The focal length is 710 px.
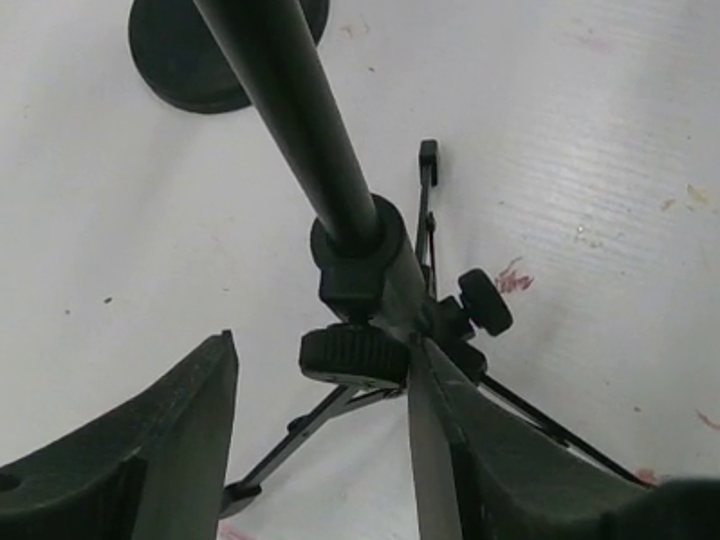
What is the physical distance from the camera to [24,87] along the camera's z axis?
40.4 centimetres

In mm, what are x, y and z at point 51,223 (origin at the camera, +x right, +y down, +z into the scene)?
(-163, -25, 370)

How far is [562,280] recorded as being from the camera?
11.44 inches

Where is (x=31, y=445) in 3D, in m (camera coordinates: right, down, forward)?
(-0.158, 0.084, 0.335)

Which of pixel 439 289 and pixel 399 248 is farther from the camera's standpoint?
pixel 439 289

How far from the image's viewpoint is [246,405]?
312 millimetres

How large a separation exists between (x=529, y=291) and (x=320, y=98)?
0.207 m

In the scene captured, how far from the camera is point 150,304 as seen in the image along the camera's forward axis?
1.114 ft

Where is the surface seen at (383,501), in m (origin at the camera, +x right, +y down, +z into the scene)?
(0.009, 0.093, 0.284)

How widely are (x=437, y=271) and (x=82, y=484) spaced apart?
0.240 meters

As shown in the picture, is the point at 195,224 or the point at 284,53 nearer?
the point at 284,53

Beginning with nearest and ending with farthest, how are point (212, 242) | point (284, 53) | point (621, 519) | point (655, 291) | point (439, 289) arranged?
1. point (621, 519)
2. point (284, 53)
3. point (655, 291)
4. point (439, 289)
5. point (212, 242)

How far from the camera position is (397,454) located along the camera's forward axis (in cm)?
28.8

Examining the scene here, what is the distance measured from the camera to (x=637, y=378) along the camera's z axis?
10.72 inches

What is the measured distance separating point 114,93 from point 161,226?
9.0cm

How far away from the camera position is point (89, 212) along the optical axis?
0.365 meters

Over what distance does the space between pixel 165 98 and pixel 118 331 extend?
122 mm

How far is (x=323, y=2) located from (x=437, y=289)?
0.162 meters

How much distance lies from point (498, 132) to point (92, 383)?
0.223 metres

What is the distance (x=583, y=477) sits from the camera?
0.078m

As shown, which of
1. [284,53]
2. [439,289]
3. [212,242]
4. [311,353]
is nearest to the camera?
[284,53]

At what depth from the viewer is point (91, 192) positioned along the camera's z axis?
36.9 cm
